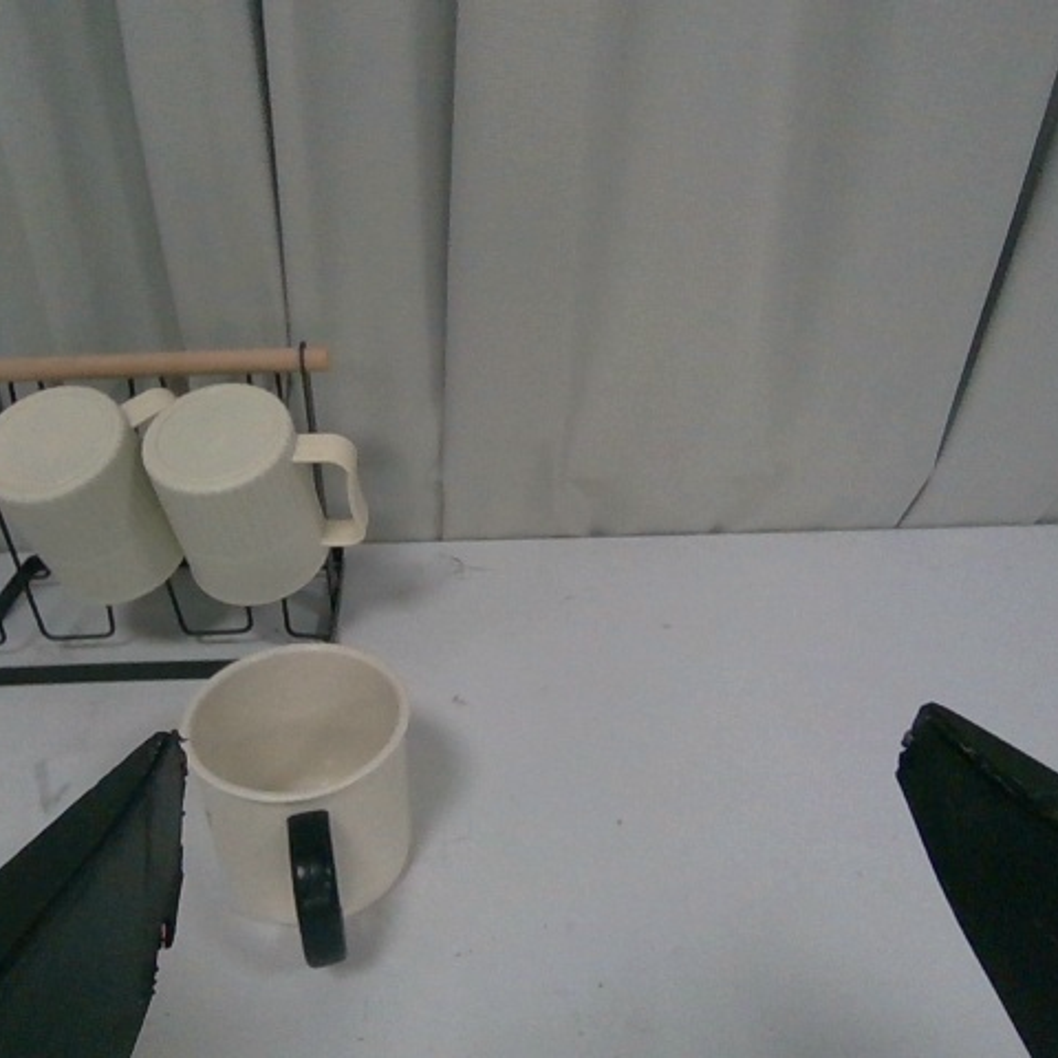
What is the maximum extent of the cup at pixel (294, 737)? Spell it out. twelve centimetres
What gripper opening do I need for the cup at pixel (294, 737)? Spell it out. eight centimetres
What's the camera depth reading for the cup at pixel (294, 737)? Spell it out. forty-three centimetres
